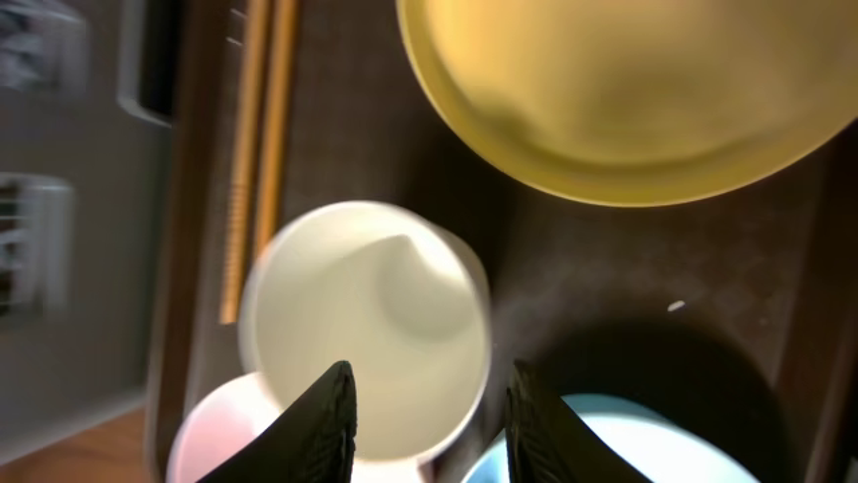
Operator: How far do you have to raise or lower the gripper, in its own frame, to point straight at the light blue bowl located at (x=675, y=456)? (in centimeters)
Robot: Down 5.9 cm
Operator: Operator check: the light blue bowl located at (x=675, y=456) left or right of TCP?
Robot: Right
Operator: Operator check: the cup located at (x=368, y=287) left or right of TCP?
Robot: Left
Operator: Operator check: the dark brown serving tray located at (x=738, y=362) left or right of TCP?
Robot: Right
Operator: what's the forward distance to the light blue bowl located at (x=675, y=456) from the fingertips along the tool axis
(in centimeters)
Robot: 3.3 cm
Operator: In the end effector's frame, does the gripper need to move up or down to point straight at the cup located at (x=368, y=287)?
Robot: Down
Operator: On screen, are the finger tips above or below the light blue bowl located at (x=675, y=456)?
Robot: Above
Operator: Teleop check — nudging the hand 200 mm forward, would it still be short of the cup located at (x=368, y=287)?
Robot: No
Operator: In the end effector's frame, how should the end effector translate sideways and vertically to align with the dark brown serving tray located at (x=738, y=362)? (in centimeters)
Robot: Right 12.6 cm; down 4.7 cm
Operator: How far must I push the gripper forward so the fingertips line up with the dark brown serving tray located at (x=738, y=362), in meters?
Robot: 0.067 m
